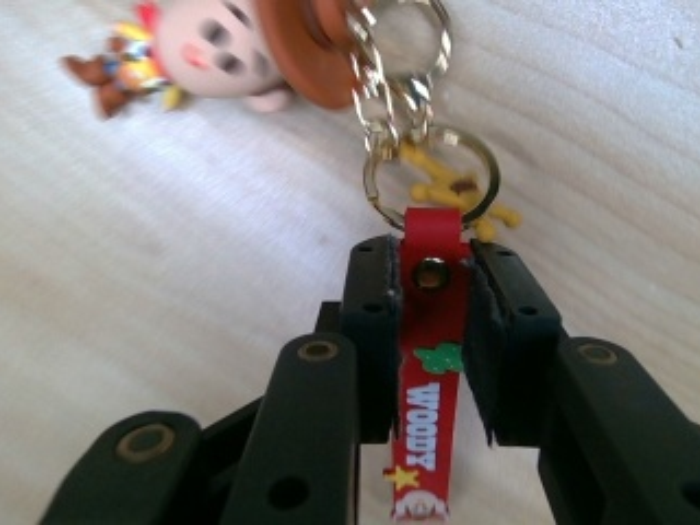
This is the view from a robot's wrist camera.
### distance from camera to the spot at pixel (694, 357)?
0.13 m

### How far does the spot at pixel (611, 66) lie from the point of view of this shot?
0.11 m

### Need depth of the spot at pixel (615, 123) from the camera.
0.12 m

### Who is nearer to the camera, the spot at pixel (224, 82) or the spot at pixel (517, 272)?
the spot at pixel (517, 272)

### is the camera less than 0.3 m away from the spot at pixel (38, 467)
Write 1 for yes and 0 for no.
1

